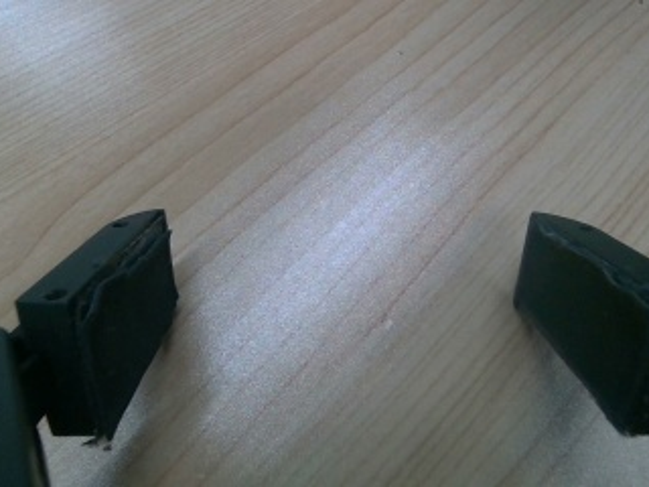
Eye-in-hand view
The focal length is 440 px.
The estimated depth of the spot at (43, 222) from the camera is 11.0 centimeters.
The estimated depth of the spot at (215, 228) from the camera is 11.1 centimeters.
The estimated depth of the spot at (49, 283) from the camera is 5.7 centimeters.
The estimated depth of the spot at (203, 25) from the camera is 14.1 centimeters.
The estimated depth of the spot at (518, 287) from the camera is 10.2 centimeters.
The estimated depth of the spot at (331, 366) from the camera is 9.7 centimeters.
